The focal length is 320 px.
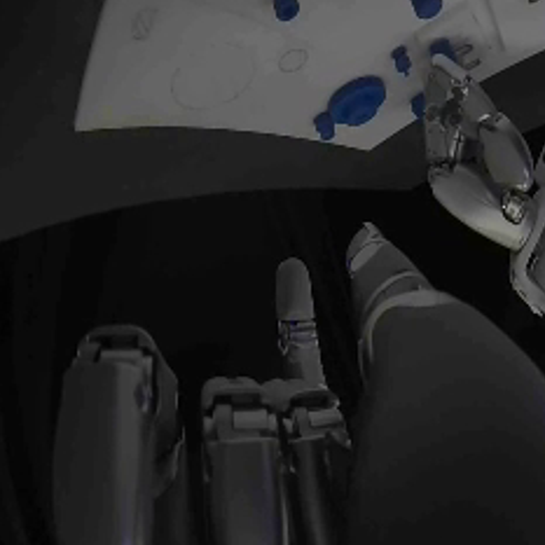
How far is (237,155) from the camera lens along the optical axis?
1.165 feet

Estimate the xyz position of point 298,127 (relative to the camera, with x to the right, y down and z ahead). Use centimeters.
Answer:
(2.3, -12.8, 34.0)

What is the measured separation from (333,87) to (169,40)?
0.530 feet

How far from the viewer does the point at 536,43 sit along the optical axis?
0.237m

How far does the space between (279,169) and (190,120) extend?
0.612ft

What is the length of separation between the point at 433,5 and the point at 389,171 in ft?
1.654

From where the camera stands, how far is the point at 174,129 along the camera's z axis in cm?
26.9

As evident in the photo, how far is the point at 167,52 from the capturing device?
7.47 inches

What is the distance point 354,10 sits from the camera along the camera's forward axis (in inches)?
7.57

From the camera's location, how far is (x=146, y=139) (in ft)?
0.868

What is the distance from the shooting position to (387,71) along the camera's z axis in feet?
0.919

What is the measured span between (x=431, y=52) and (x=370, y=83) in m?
0.063

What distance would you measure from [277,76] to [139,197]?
0.613 feet

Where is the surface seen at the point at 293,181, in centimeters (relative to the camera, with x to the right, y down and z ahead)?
(3.0, -11.4, 49.2)

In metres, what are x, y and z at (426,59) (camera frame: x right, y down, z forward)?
(0.140, -0.179, 0.268)

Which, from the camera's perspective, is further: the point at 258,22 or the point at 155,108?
the point at 155,108

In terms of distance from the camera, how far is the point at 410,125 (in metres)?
0.418

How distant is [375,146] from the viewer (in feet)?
1.523

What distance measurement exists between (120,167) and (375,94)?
0.246 meters
